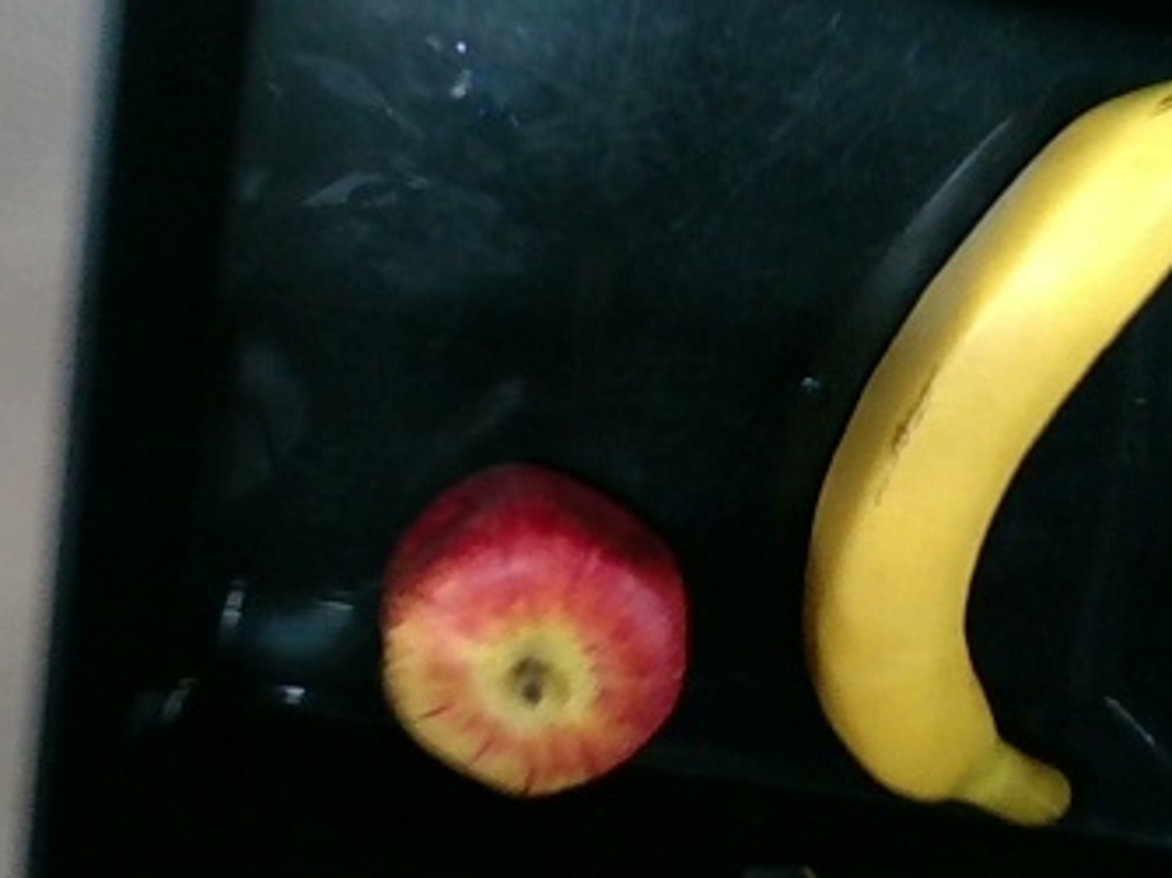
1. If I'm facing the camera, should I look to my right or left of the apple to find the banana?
left
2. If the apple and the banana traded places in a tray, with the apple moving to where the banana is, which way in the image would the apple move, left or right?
right
